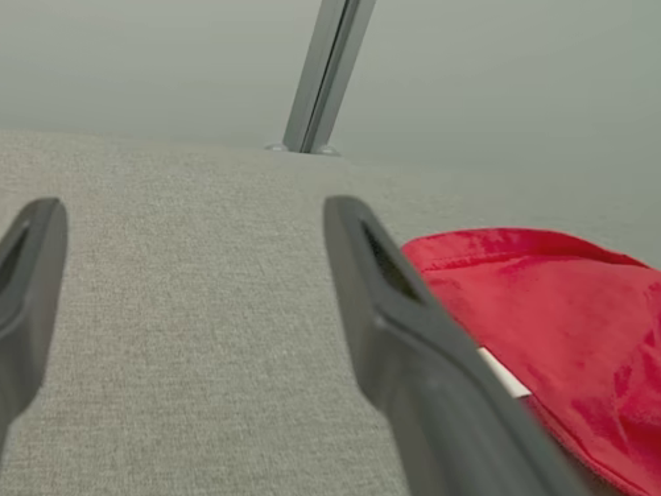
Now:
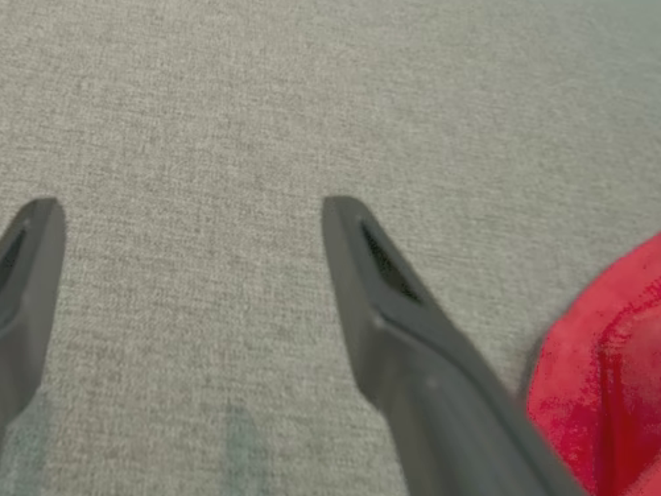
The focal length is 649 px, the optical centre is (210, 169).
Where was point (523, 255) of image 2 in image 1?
[84, 442]
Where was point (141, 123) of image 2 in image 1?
out of view
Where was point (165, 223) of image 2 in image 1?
out of view
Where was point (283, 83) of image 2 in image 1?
out of view
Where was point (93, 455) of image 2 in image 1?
out of view
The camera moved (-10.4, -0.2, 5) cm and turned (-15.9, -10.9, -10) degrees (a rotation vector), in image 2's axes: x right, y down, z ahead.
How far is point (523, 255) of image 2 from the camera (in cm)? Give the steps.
Same point in image 1: (84, 442)
Lens distortion: small
With the camera's turn undone = (84, 442) rotated by (15.9, 10.9, 10) degrees = (187, 232)
Disparity in x = 187 - 523 = -336 px
Pixels from centre = 187 - 210 = -23 px
Depth = (focal length * move right - pixels from centre * move ahead) / disparity = (649 * (-10.4) - (-23) * 5) / (-336) = (-6749.6 - (-115)) / (-336) = -6634.6 / (-336) = 19.7 cm
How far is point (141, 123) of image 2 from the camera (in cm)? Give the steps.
Same point in image 1: out of view, so can't triangulate
Depth ~ 20.5 cm
